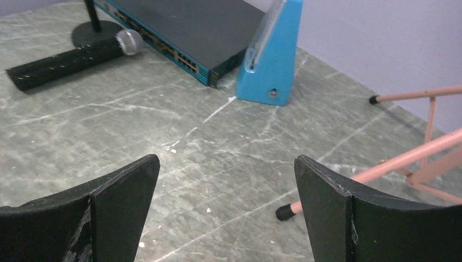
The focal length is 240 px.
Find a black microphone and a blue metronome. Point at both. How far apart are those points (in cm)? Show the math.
Black microphone: pixel (34, 73), depth ≈ 40.3 cm
Blue metronome: pixel (267, 71), depth ≈ 42.9 cm
Difference in the image plane ≈ 40.4 cm
Depth difference = 42.9 - 40.3 = 2.6 cm
Distance = √(difference in the image plane² + depth difference²) = √(40.4² + 2.6²) = 40.5 cm
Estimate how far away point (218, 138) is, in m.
0.413
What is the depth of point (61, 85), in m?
0.427
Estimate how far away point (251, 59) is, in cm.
44.6
